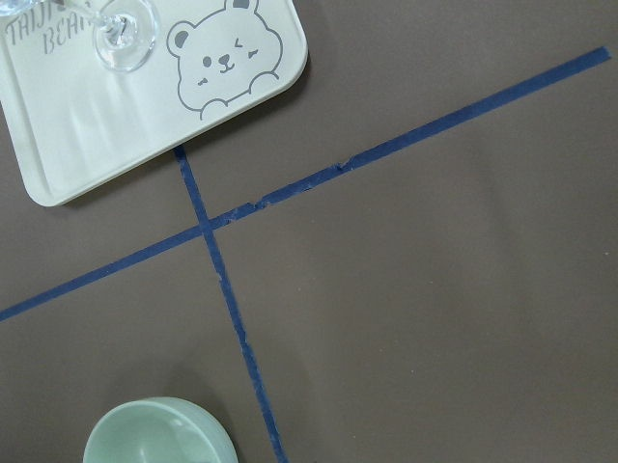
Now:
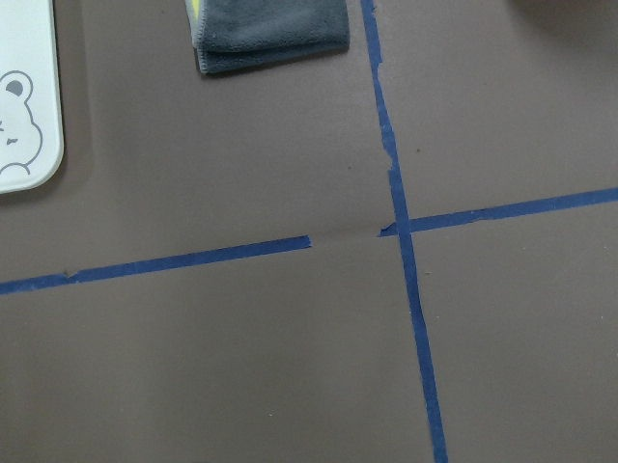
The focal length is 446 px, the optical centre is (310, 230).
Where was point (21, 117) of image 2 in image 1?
[255, 27]
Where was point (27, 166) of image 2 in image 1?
[274, 71]
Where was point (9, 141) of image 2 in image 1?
[250, 54]
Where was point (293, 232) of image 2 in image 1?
[584, 49]
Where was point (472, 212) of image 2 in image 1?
out of view
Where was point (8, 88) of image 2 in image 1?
[235, 4]
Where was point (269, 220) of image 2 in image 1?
[551, 44]
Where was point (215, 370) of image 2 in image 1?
[527, 221]
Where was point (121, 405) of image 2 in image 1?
[429, 278]
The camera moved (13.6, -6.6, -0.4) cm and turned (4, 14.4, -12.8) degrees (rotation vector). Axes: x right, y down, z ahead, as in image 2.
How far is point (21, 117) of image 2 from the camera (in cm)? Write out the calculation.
In image 1: (255, 27)
Lens distortion: small
With the camera's turn undone = (255, 27) rotated by (-4, -14.4, 12.8) degrees = (185, 34)
Shift in x = 185 - 21 = 164 px
Pixels from centre = 185 - 310 = -125 px
Depth = (focal length · move right - pixels from centre · move ahead) / shift = (446 · 13.6 - (-125) · (-0.4)) / 164 = (6065.6 - 50) / 164 = 6015.6 / 164 = 36.7 cm
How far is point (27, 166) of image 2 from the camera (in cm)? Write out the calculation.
In image 1: (274, 71)
Lens distortion: small
With the camera's turn undone = (274, 71) rotated by (-4, -14.4, 12.8) degrees = (194, 82)
Shift in x = 194 - 27 = 167 px
Pixels from centre = 194 - 310 = -116 px
Depth = (focal length · move right - pixels from centre · move ahead) / shift = (446 · 13.6 - (-116) · (-0.4)) / 167 = (6065.6 - 46.4) / 167 = 6019.2 / 167 = 36.0 cm
